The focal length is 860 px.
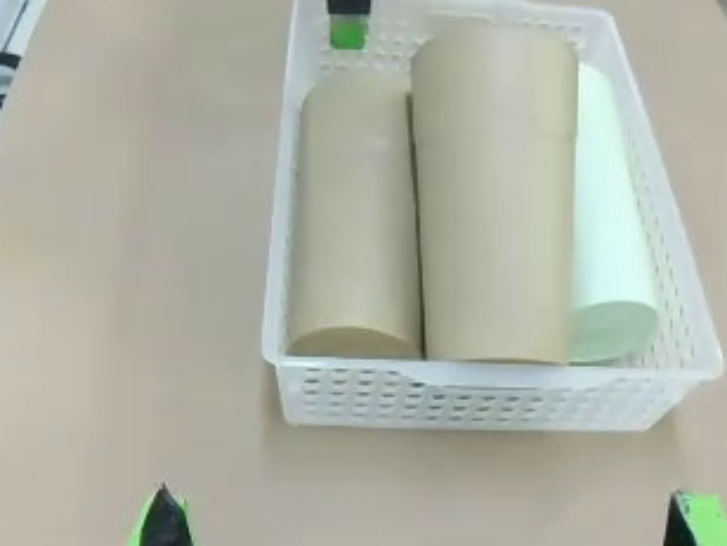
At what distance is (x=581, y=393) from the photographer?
15.31 inches

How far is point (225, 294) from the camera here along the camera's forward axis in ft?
1.537

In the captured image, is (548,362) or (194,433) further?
(194,433)

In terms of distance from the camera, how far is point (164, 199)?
50.8cm

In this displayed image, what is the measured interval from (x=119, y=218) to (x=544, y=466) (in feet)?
0.915

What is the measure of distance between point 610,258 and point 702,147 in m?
0.235

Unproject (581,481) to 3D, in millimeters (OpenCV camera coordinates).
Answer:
(109, 105, 414)

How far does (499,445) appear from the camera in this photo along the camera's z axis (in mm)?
423

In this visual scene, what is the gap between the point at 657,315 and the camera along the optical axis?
0.394 meters

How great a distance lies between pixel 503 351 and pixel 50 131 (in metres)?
0.347

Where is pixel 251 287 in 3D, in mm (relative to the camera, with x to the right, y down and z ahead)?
(-62, 8, 473)

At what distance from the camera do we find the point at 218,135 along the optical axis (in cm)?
54.7

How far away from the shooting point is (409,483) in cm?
40.7

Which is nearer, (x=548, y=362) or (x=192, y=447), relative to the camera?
(x=548, y=362)

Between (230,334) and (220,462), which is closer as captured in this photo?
(220,462)

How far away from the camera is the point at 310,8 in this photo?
528 millimetres

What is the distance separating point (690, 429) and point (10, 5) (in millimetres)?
769

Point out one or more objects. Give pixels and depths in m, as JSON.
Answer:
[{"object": "basket", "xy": [489, 398], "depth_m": 0.391}]
